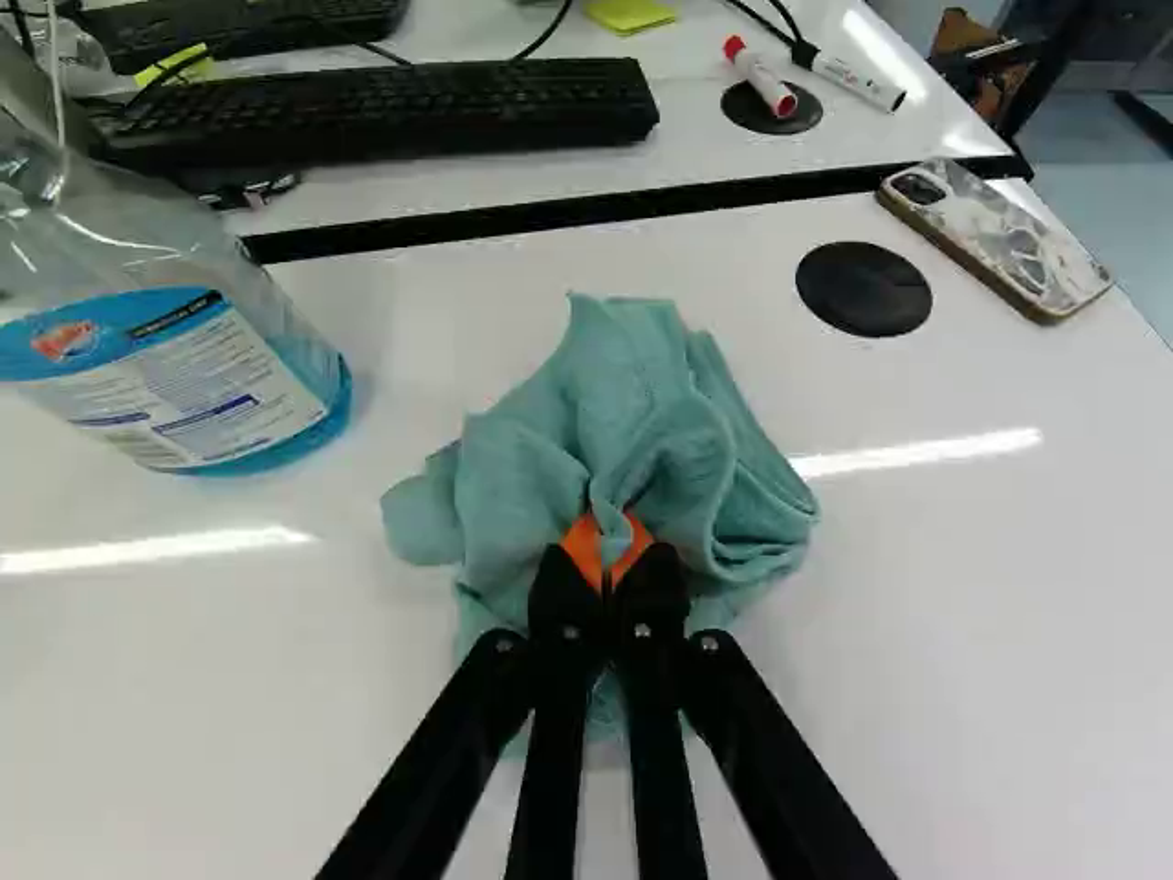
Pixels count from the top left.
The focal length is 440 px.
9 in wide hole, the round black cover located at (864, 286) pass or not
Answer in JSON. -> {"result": true}
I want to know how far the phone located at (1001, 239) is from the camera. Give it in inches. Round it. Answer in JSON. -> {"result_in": 12}
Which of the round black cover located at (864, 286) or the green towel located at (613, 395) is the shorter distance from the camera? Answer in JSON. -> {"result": "green towel"}
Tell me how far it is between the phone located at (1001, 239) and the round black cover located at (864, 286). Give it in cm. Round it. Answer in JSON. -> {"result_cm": 11}
